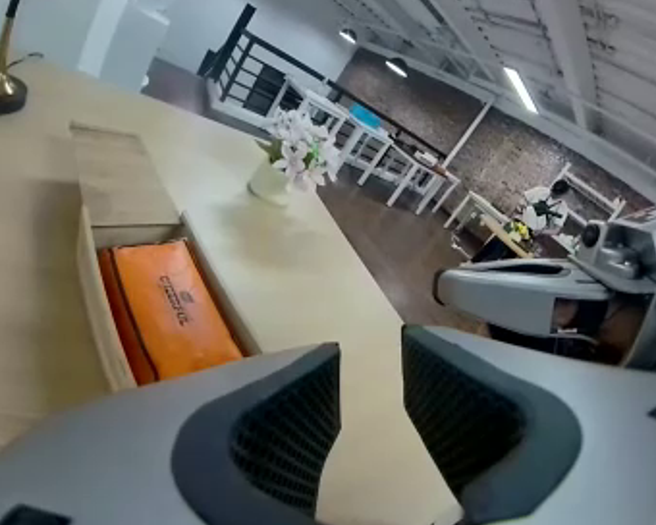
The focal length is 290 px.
Please tell me the depth of the spot at 411,255 as seen from the camera.
Answer: About 2.88 m.
Say the depth of the spot at 519,22.
Answer: About 2.06 m.
How much larger is the depth of the spot at 465,176 than that of the spot at 442,2?
Answer: About 1.84 m.
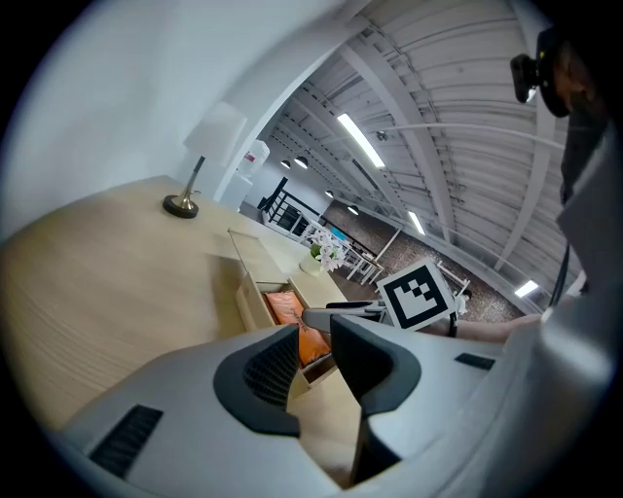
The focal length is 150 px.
Please tell me the depth of the spot at 204,127 as seen from the camera.
Answer: About 0.29 m.
Say the depth of the spot at 398,199.
Answer: About 3.86 m.
How much larger is the depth of the spot at 368,205 than that of the spot at 269,266?
Answer: About 4.66 m.
